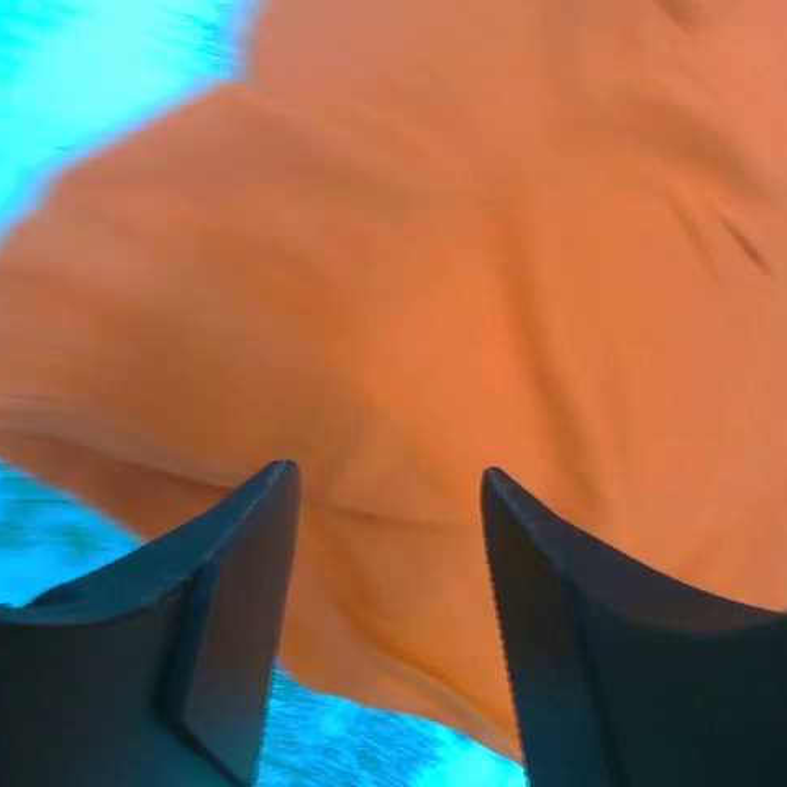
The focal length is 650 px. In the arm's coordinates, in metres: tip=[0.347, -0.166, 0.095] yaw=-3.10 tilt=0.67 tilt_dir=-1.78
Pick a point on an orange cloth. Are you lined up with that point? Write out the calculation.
Orange cloth: pixel (594, 246)
Going straight down, the gripper lands at: (344, 402)
Error right in the picture ~ 0.090 m
Error up in the picture ~ 0.053 m
Picture right, in the arm's axes = (cos(yaw), sin(yaw)) = (cos(-3.10), sin(-3.10)) = (-0.999, -0.042)
Picture up, in the arm's axes = (-sin(yaw), cos(yaw)) = (0.042, -0.999)
Move = error right * picture right + error up * picture up = 0.090 * (-0.999, -0.042) + 0.053 * (0.042, -0.999) = (-0.088, -0.057) m
Target = tip + move = (0.347, -0.166) + (-0.088, -0.057) = (0.259, -0.223) m
Length of the move = sqrt((-0.088)**2 + (-0.057)**2) = 0.105 m
Lined up (within 0.02 m)? 0.105 >= 0.02, so no
